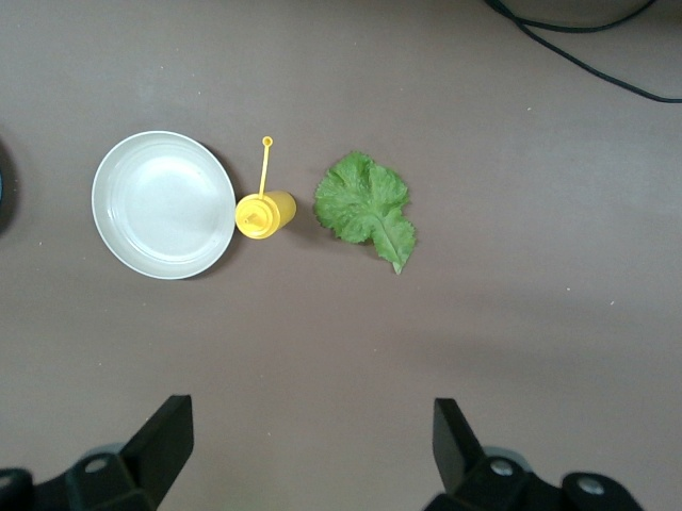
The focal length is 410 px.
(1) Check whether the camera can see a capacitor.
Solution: no
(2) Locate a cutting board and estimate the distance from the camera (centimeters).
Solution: This image doesn't seem to have a cutting board in it.
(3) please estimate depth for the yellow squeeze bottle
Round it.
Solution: around 42cm
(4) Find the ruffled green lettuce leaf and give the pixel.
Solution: column 366, row 205
